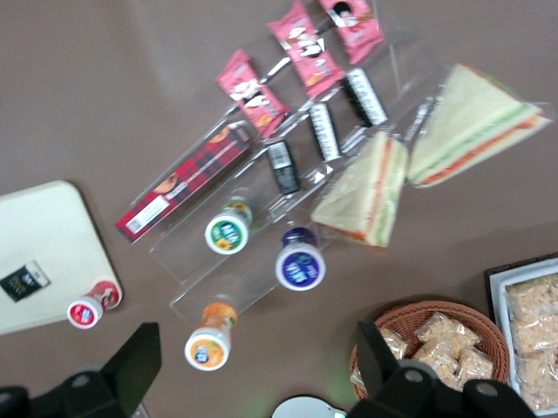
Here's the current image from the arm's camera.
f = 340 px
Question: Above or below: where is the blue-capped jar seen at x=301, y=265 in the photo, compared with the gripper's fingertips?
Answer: above

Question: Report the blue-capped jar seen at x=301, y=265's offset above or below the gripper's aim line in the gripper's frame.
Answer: down: 4.1 cm

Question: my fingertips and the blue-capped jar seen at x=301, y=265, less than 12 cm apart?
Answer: no

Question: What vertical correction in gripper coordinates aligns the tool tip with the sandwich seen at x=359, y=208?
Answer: up: 2.8 cm

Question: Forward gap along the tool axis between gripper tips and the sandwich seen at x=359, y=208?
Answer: 20.8 cm

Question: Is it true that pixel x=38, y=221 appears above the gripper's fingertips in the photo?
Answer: yes

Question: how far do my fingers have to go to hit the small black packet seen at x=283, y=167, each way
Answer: right: 0.9 cm / up: 7.1 cm / forward: 30.3 cm

